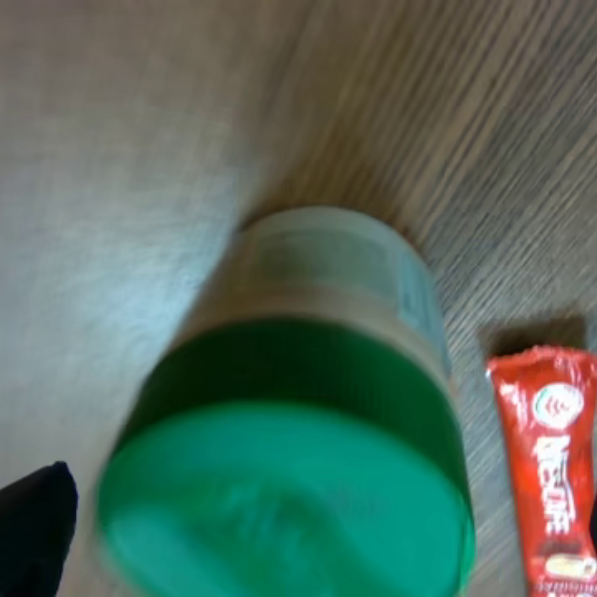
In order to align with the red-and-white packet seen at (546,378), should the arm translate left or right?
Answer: Right.
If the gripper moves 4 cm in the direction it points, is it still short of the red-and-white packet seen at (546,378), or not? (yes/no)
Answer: Yes
